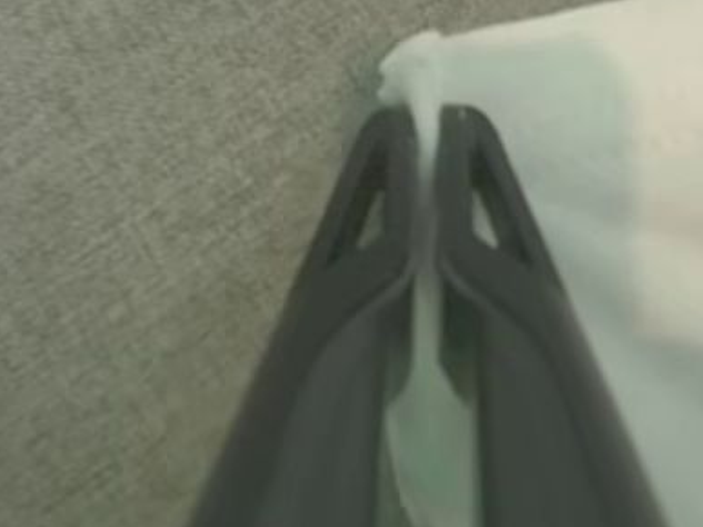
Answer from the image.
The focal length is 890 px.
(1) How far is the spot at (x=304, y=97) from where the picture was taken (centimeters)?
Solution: 10.6cm
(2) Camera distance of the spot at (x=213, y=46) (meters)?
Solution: 0.108m
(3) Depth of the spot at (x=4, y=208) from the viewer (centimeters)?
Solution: 11.1cm
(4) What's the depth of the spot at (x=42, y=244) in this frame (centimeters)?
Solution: 11.0cm
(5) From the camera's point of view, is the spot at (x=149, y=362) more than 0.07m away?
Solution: Yes
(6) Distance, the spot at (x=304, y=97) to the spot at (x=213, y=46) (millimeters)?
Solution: 13mm
